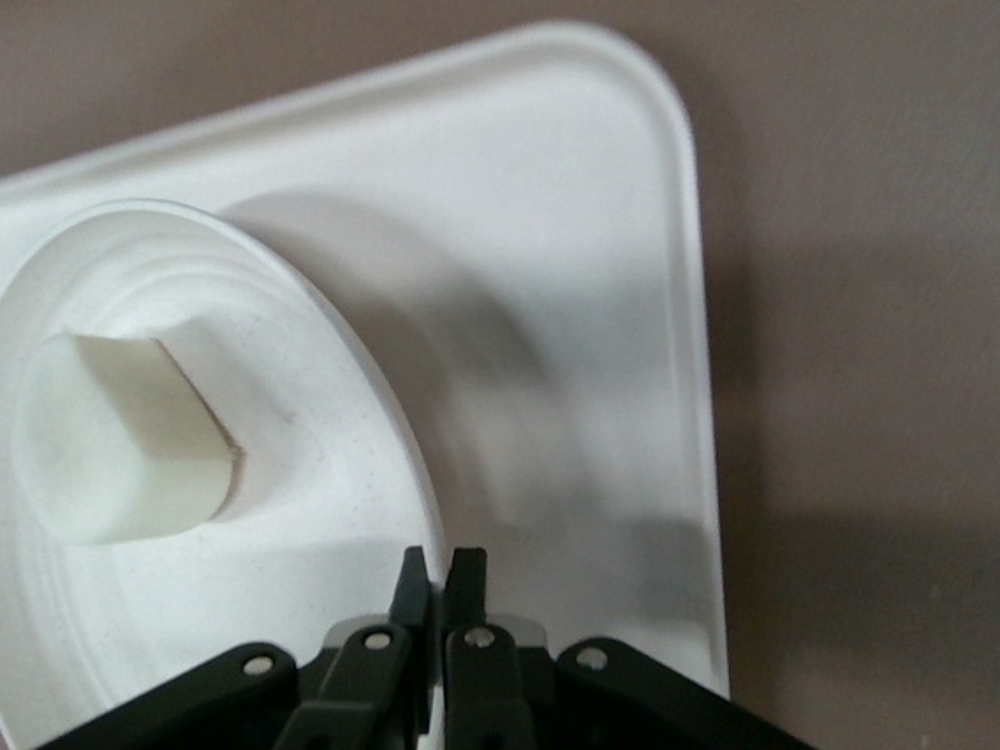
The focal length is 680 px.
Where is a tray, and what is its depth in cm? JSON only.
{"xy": [574, 178], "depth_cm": 16.1}
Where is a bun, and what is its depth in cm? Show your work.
Pixel: (118, 439)
Edges: (126, 340), (126, 541)
Size in the image = 541 - 340 = 201 px
Physical size ≈ 6.1 cm
Depth = focal length × physical size / size in the image = 680 × 6.1 / 201 = 20.6 cm
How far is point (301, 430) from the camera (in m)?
0.21
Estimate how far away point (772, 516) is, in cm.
15.0
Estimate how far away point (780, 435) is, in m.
0.15
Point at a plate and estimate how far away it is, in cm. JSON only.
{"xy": [321, 381], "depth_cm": 20.0}
